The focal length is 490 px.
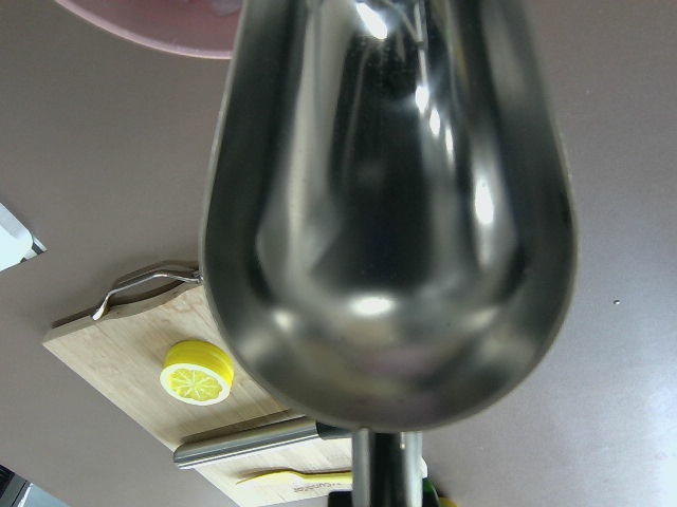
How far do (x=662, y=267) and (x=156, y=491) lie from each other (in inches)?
23.90

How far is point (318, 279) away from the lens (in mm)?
128

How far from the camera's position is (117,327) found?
1.328ft

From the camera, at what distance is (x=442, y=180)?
135mm

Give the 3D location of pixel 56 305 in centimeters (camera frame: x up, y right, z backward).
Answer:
(-4.6, -24.2, -41.8)

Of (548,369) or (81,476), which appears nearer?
(548,369)

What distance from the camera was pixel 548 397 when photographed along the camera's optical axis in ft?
1.489

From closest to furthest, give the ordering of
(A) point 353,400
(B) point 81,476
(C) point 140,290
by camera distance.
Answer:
(A) point 353,400 < (C) point 140,290 < (B) point 81,476

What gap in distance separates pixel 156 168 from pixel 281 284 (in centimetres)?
24.0

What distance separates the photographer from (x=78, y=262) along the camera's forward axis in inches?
15.20

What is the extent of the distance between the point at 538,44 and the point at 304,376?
0.226 metres

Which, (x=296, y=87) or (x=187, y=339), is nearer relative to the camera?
(x=296, y=87)

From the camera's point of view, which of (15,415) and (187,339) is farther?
(15,415)

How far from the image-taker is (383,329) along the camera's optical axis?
0.127m

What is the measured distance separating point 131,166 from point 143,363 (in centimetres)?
19.0

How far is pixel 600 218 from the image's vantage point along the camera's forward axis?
1.095 feet

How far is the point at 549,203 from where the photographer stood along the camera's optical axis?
6.31 inches

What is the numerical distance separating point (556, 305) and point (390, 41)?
99 mm

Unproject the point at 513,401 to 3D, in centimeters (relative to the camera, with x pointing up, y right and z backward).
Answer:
(-14.1, 16.3, -46.0)

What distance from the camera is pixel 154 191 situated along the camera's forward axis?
0.342m

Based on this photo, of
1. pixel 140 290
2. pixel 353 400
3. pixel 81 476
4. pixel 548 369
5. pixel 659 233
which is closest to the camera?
pixel 353 400

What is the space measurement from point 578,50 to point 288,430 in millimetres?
376

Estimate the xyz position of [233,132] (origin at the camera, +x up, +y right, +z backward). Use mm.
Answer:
(31, -28, -127)
